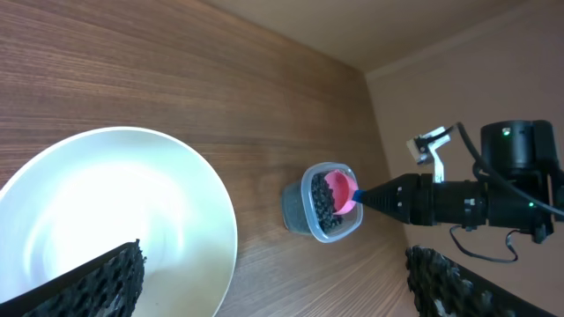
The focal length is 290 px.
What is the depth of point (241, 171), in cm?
42.0
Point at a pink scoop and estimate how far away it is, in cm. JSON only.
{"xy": [344, 185], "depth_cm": 47.3}
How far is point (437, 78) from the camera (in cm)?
76.7
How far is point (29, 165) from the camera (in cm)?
16.2
